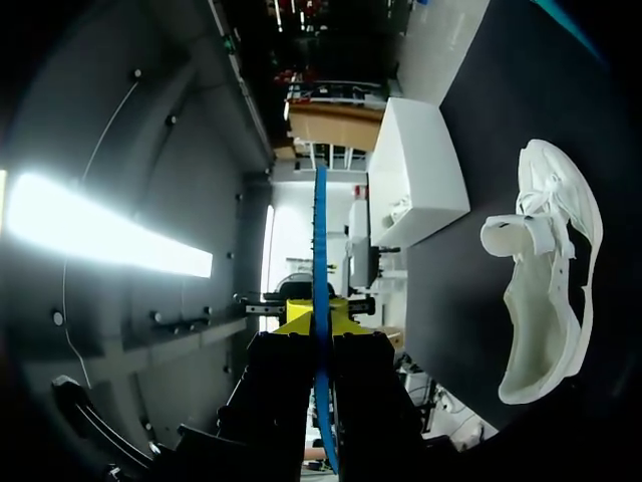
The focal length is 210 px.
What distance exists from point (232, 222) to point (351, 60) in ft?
14.684

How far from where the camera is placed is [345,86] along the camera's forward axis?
275.9 cm

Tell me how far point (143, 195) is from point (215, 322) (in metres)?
2.671

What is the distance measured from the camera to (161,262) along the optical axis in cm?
144.3

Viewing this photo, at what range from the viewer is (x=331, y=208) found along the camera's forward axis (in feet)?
16.474

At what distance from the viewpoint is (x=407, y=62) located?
2.056 m

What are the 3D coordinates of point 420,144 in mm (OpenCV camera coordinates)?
(208, -196, 385)

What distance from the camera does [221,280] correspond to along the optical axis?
404.6cm

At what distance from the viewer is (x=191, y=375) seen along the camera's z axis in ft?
8.357

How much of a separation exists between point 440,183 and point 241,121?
163.81 inches

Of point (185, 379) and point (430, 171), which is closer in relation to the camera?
point (430, 171)

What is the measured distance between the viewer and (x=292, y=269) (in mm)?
1676

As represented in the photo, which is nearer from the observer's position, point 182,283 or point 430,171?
point 430,171

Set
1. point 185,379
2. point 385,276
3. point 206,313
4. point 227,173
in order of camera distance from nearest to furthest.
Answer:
point 385,276 < point 185,379 < point 206,313 < point 227,173

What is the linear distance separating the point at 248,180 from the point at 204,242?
2.357 meters

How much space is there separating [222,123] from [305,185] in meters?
2.567

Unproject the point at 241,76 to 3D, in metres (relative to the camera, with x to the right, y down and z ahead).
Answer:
(-1.384, -2.722, 2.666)

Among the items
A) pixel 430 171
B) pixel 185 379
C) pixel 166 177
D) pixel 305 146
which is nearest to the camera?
pixel 430 171

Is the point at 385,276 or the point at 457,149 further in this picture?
the point at 385,276

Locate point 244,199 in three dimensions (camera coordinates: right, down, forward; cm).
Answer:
(-196.8, -94.1, 504.3)

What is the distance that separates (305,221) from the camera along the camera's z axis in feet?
16.372

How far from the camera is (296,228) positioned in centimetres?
496.6

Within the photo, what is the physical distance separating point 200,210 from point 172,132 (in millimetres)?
1468
